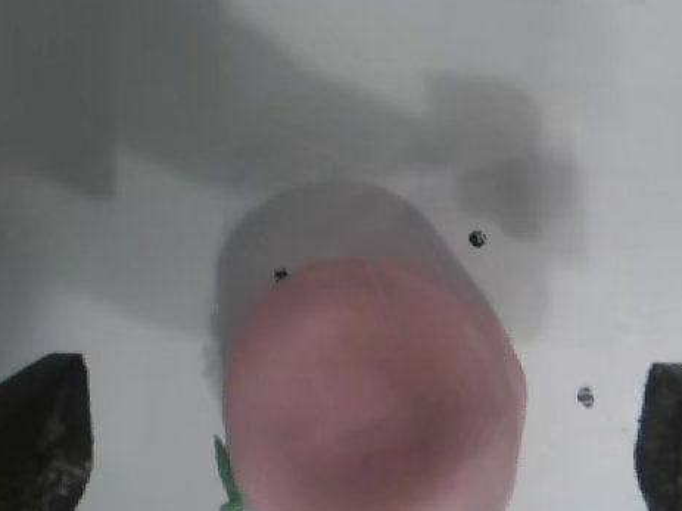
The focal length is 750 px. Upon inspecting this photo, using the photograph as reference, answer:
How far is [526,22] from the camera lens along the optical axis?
17.2cm

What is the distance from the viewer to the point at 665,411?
0.113m

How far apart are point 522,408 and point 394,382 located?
41mm

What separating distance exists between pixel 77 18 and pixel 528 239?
121 millimetres

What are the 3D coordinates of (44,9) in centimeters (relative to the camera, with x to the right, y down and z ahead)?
(-7.2, -6.0, 18.5)

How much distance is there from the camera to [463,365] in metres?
0.159

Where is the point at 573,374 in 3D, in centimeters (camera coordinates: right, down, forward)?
(5.5, 2.8, 17.9)

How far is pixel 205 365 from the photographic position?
0.189 meters

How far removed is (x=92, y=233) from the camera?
0.189 m

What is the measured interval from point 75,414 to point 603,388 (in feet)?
0.390

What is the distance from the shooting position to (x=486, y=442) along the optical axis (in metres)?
0.155

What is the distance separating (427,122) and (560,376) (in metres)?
0.068

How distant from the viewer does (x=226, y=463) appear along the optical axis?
0.626ft

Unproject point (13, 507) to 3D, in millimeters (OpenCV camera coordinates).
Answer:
(-42, 32, 101)

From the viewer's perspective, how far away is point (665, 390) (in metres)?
0.113

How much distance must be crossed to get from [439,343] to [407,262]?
0.090ft

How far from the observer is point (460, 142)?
17.6 cm

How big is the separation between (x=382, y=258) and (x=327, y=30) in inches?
2.20
